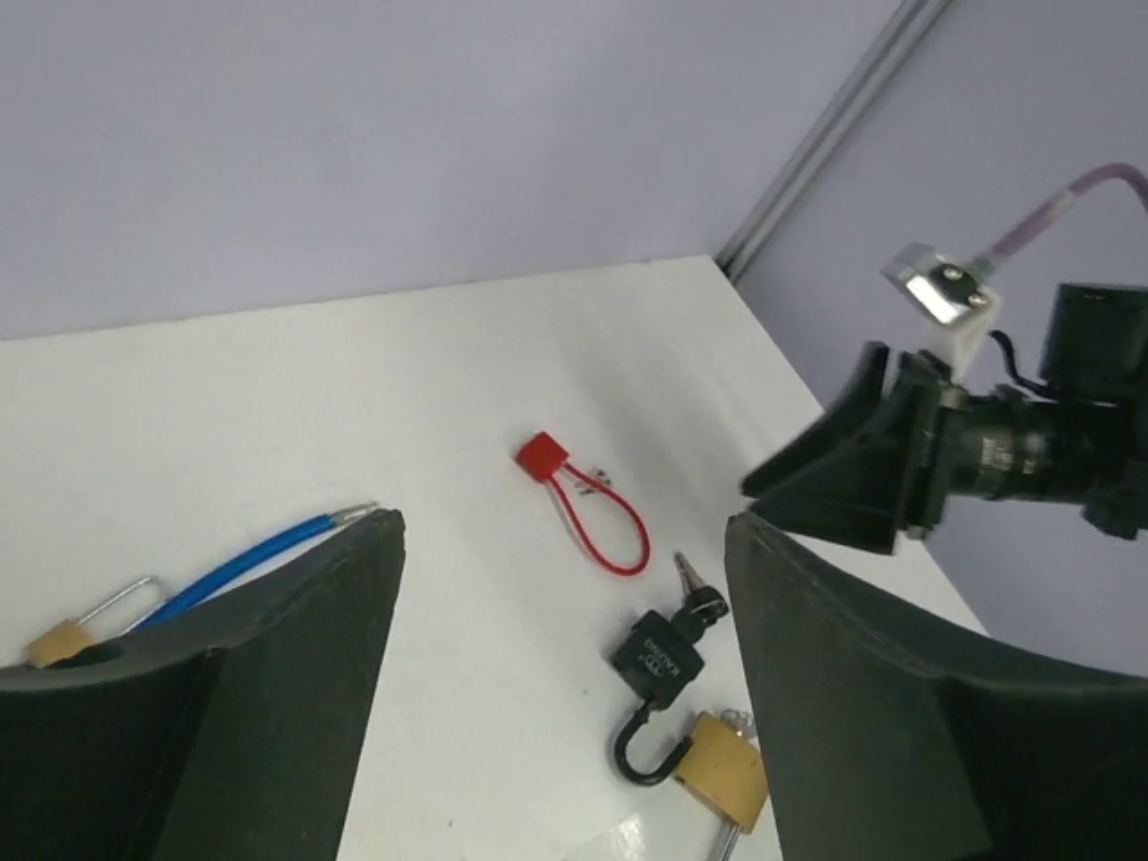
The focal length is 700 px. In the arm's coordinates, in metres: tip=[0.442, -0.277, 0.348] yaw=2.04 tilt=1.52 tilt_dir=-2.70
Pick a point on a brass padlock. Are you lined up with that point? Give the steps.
Brass padlock: pixel (723, 772)
Going straight down, the gripper lands at: (336, 791)
Offset right in the picture ≈ 0.248 m
Offset up in the picture ≈ 0.023 m
Picture right, in the arm's axes = (cos(yaw), sin(yaw)) = (cos(2.04), sin(2.04)) = (-0.452, 0.892)
Picture up, in the arm's axes = (-sin(yaw), cos(yaw)) = (-0.892, -0.452)
Move = offset right × picture right + offset up × picture up = 0.248 × (-0.452, 0.892) + 0.023 × (-0.892, -0.452) = (-0.133, 0.211) m
Target = tip + move = (0.442, -0.277) + (-0.133, 0.211) = (0.309, -0.066) m
Length of the move = √((-0.133)² + 0.211²) = 0.249 m
Lined up (within 0.02 m)? 0.249 ≥ 0.02, so no
